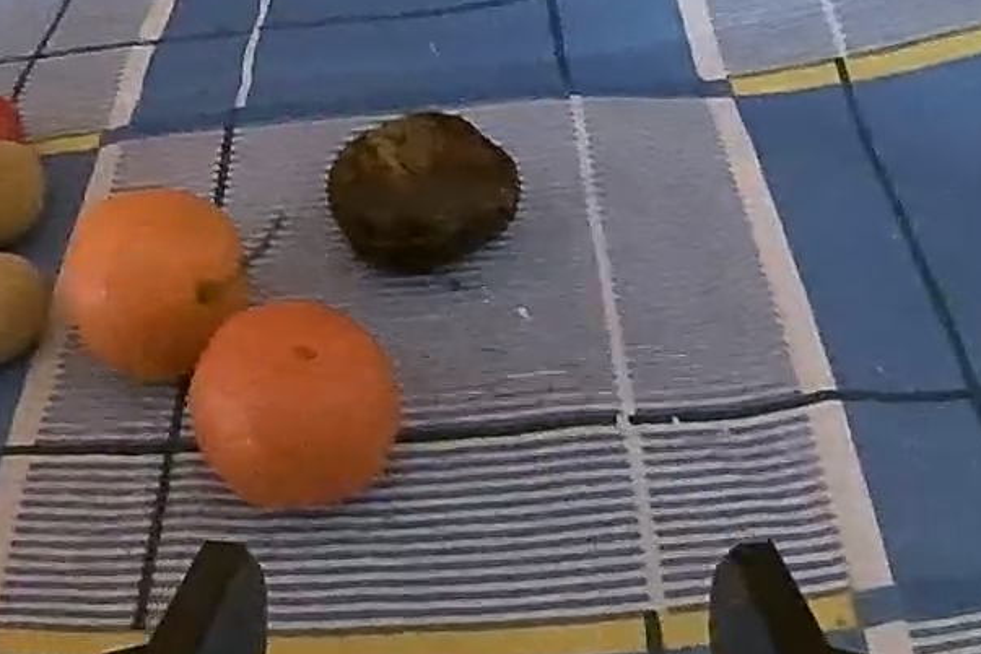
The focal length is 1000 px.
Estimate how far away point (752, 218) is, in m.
0.233
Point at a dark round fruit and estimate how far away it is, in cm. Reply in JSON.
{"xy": [422, 191], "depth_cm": 21.9}
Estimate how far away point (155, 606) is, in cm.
17.4
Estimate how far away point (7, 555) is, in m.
0.182
